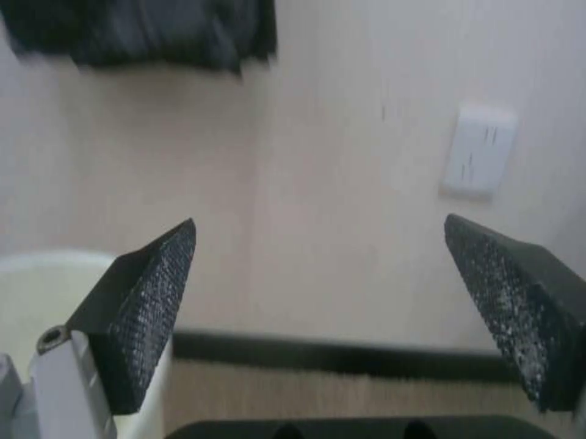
how far apart pixel (378, 210) and pixel (49, 196)
I need it in inches. A rough figure will do. Leave out the unit.
20
Identify the one closer to the camera: pixel (414, 73) or pixel (49, 196).
pixel (414, 73)
Tell me how far into the scene pixel (83, 144) sits, measured from the camera. I need it in inches. A rough figure will do. Leave out the unit.
17
What distance separates pixel (378, 210) from the camera, in inches? A rough figure will do. Leave out the unit.
18
camera to pixel (46, 134) distance pls
I need it in inches. A rough figure will do. Leave out the unit.
17
Where along the depth axis is pixel (274, 109), counting from the camera, in inches? A rough figure will do. Leave out the unit.
17
What's the depth to pixel (423, 131), in inches? A rough figure will do. Leave out the unit.
17
